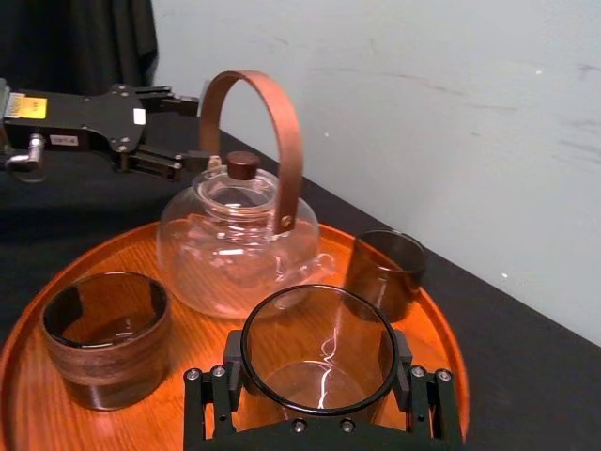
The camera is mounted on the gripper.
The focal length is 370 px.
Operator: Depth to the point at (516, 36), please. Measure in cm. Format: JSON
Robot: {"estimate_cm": 34.5}
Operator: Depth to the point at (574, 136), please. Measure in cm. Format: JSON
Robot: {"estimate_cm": 33.1}
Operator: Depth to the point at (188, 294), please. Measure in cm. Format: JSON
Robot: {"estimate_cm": 29.0}
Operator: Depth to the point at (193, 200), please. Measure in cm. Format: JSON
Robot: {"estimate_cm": 30.1}
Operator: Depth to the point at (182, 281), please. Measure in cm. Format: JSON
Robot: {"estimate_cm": 28.8}
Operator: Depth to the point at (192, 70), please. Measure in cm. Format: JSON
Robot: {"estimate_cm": 80.1}
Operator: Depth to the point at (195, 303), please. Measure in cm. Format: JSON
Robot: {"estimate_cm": 29.1}
